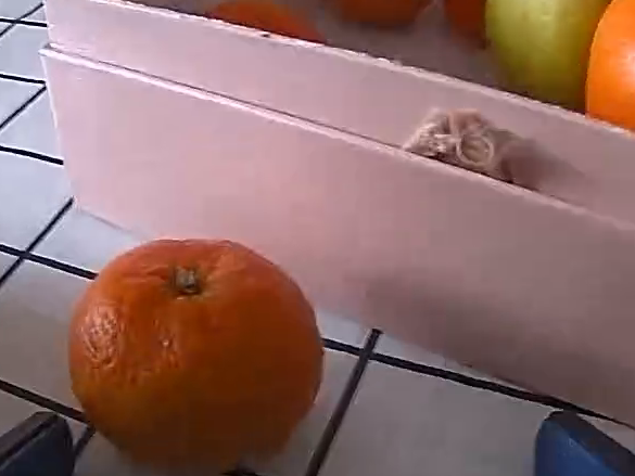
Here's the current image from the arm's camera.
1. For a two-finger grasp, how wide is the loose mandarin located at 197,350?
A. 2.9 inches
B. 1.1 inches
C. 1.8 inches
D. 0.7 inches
C
